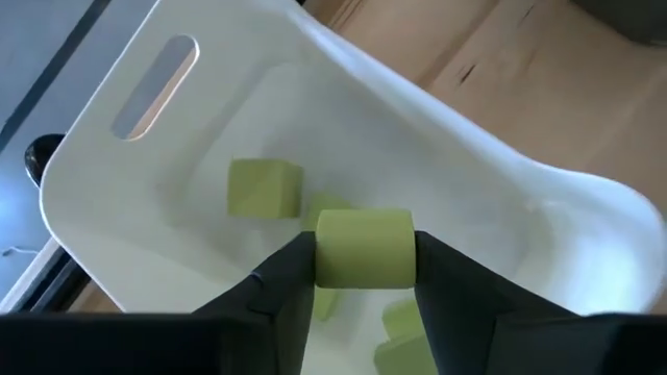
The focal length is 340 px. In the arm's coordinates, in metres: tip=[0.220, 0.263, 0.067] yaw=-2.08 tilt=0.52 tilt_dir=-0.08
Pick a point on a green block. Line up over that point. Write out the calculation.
Green block: pixel (364, 247)
Where the gripper would land: (367, 249)
Gap right in the picture ~ 0.002 m
Gap up in the picture ~ 0.002 m
Picture right, in the arm's axes = (cos(yaw), sin(yaw)) = (cos(-2.08), sin(-2.08)) = (-0.487, -0.873)
Picture up, in the arm's axes = (-sin(yaw), cos(yaw)) = (0.873, -0.487)
Move = gap right * picture right + gap up * picture up = 0.002 * (-0.487, -0.873) + 0.002 * (0.873, -0.487) = (0.001, -0.003) m
Target = tip + move = (0.220, 0.263) + (0.001, -0.003) = (0.221, 0.260) m
Length of the move = sqrt(0.001**2 + (-0.003)**2) = 0.003 m
Already lined up (within 0.02 m)? 0.003 < 0.02, so yes
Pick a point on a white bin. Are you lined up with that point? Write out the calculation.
White bin: pixel (438, 136)
Where the gripper would land: (367, 249)
Gap right in the picture ~ 0.027 m
Gap up in the picture ~ 0.054 m
Picture right, in the arm's axes = (cos(yaw), sin(yaw)) = (cos(-2.08), sin(-2.08)) = (-0.487, -0.873)
Picture up, in the arm's axes = (-sin(yaw), cos(yaw)) = (0.873, -0.487)
Move = gap right * picture right + gap up * picture up = 0.027 * (-0.487, -0.873) + 0.054 * (0.873, -0.487) = (0.034, -0.050) m
Target = tip + move = (0.220, 0.263) + (0.034, -0.050) = (0.254, 0.213) m
Length of the move = sqrt(0.034**2 + (-0.050)**2) = 0.060 m
Lined up (within 0.02 m)? 0.060 >= 0.02, so no
